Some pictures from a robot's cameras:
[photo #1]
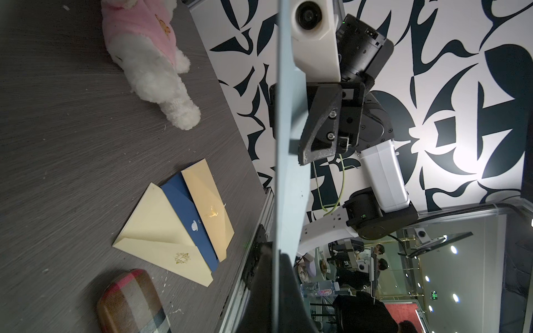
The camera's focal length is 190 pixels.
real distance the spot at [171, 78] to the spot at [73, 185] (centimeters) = 18.4
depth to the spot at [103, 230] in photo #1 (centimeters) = 26.0
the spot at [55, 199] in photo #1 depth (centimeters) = 22.4
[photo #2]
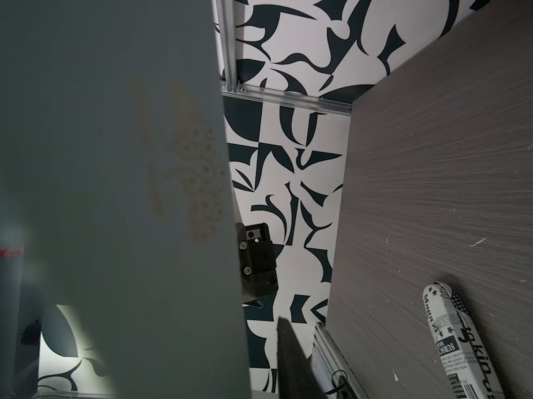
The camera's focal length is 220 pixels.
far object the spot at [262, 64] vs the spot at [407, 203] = spot at [262, 64]
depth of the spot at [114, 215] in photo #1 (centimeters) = 27.7
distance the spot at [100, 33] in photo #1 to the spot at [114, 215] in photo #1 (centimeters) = 29.4
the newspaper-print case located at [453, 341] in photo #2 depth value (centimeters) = 29.3
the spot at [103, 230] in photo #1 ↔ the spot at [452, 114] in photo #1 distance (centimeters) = 95.0
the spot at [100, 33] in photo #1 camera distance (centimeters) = 32.3
